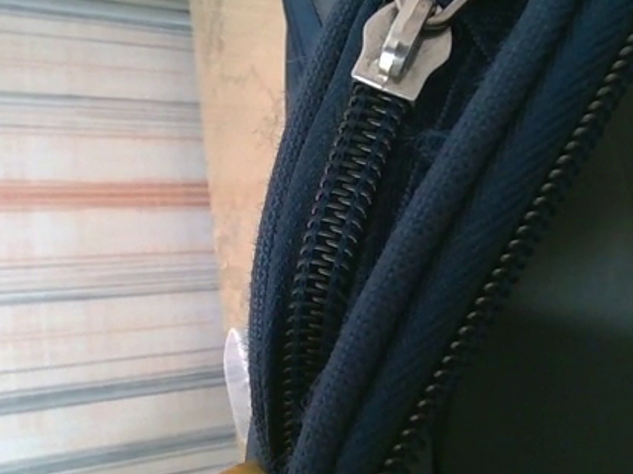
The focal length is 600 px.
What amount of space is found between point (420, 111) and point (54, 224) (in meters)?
0.658

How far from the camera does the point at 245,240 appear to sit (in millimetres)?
588

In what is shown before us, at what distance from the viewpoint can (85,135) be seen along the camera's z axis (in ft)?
2.273

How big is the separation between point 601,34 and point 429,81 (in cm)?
2.2

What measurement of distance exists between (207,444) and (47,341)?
0.215 m

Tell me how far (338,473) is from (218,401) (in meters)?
0.674

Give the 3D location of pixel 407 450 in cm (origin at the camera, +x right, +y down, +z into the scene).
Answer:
(0.9, 2.2, 5.9)

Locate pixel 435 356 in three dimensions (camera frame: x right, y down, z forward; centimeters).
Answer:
(1.2, 1.2, 6.0)

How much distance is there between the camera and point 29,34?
2.235 ft

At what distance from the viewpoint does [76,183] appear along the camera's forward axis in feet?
2.227

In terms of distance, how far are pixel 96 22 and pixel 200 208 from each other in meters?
0.250

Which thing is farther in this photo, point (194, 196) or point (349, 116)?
point (194, 196)

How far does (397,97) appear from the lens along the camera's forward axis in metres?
0.077

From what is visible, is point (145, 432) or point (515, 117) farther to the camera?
point (145, 432)

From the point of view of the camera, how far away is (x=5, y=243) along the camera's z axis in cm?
63.4

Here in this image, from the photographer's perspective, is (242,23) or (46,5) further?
(46,5)

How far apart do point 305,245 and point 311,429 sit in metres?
0.025

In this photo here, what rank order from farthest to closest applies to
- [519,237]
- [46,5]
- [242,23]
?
1. [46,5]
2. [242,23]
3. [519,237]

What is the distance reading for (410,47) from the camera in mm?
75

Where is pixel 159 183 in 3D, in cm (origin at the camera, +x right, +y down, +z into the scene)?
(-18.9, -6.4, 72.0)

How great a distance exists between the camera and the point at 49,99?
680 millimetres

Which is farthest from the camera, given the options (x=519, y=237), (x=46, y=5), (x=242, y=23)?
(x=46, y=5)

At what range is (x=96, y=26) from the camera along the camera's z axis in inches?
28.19
